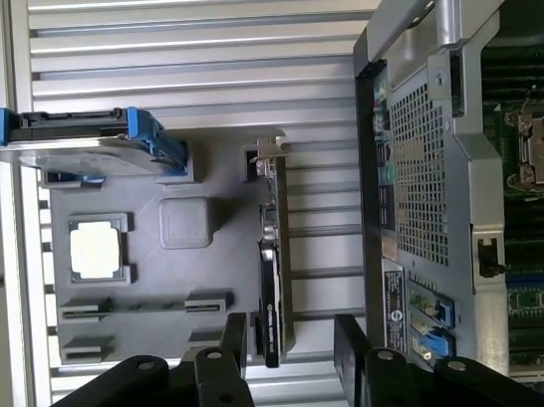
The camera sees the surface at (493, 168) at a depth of 20 centimeters.
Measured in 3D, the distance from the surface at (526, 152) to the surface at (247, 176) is 25 centimeters.
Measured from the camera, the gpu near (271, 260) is 29 centimeters away.
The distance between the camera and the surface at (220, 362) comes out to 10 centimeters.
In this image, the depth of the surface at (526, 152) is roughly 35 centimeters.
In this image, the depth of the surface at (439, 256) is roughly 24 centimeters.
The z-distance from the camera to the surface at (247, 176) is 35 centimeters.
